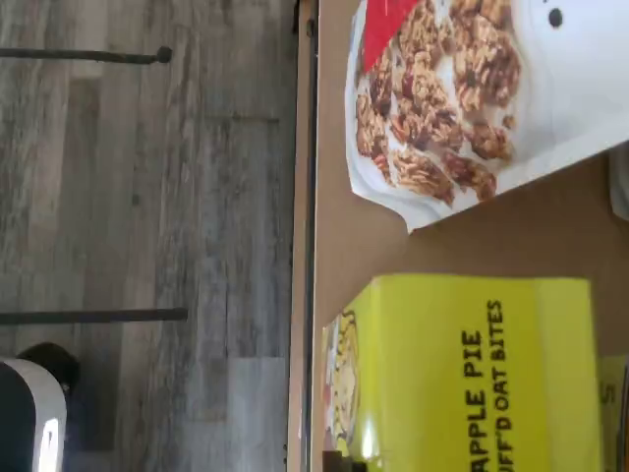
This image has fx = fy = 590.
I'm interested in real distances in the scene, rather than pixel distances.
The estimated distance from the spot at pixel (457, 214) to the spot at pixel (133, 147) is 0.863 m.
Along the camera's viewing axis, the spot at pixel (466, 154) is 0.201 m out.
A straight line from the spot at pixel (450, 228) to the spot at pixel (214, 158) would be 0.811 m long.
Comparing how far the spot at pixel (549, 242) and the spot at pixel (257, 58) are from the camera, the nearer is the spot at pixel (549, 242).
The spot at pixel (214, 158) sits 1.045 m from the camera.
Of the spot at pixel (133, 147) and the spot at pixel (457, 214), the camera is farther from the spot at pixel (133, 147).
